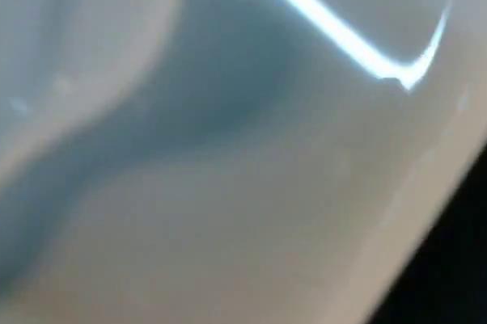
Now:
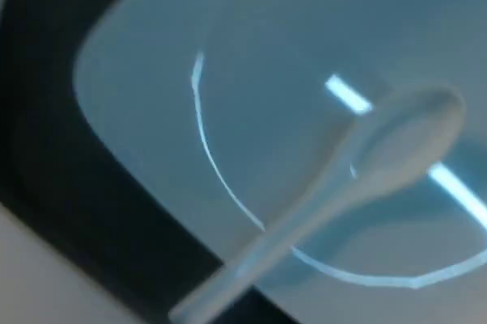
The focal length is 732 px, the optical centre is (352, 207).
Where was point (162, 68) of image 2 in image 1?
out of view
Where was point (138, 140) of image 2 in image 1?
out of view
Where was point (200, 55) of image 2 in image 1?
out of view
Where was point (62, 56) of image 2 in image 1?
out of view
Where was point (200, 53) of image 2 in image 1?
out of view
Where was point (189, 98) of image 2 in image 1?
out of view
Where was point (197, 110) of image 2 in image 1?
out of view
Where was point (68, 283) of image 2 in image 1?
out of view
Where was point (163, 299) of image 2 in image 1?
out of view
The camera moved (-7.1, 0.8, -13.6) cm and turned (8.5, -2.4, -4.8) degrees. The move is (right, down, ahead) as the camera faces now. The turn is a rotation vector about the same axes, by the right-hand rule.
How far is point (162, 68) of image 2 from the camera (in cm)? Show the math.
Same point in image 1: out of view, so can't triangulate
Estimated depth: about 33.3 cm
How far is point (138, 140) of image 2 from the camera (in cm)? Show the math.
Same point in image 1: out of view, so can't triangulate
Estimated depth: about 33.1 cm
